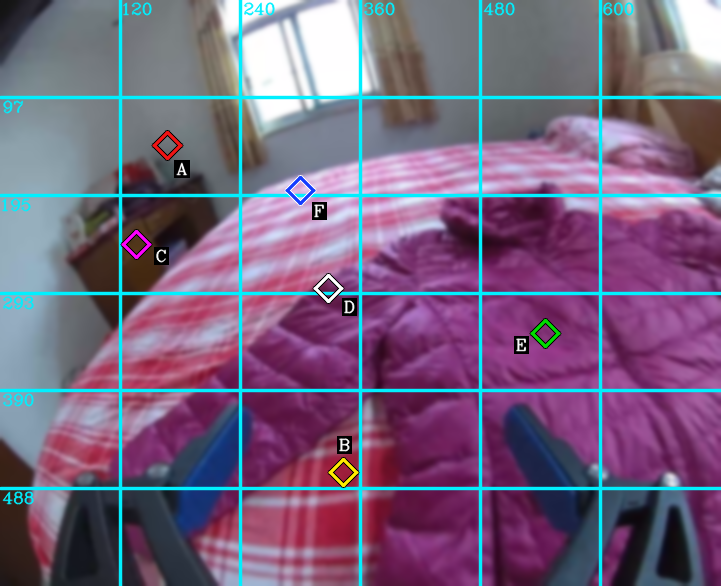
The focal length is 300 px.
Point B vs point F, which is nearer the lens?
point B
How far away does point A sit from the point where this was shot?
approximately 205.3 cm
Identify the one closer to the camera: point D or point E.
point E
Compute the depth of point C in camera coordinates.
approximately 148.0 cm
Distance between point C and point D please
approximately 177.4 cm
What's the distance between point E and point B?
approximately 20.2 cm
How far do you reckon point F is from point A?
approximately 199.2 cm
